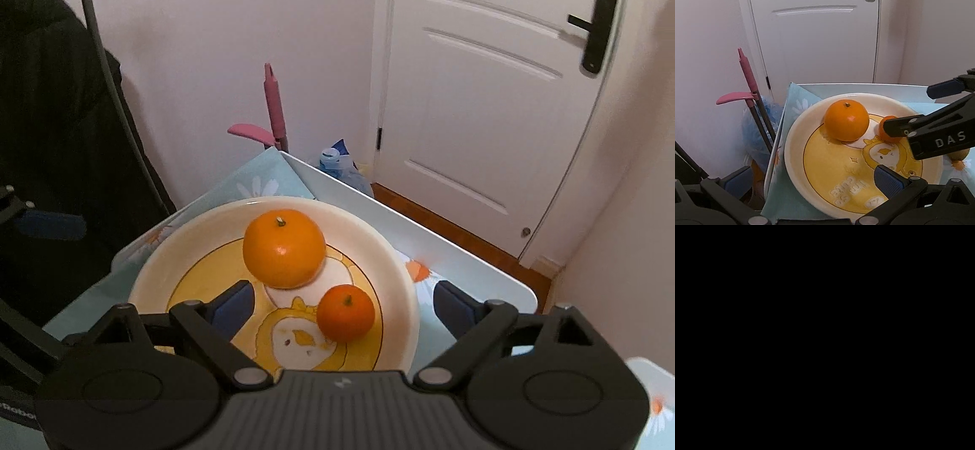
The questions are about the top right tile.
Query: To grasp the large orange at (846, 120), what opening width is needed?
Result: 6.0 centimeters
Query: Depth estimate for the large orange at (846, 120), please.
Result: 23.1 centimeters
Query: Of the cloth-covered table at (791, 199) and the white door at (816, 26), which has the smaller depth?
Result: the cloth-covered table
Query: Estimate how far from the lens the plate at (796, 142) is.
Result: 23.9 centimeters
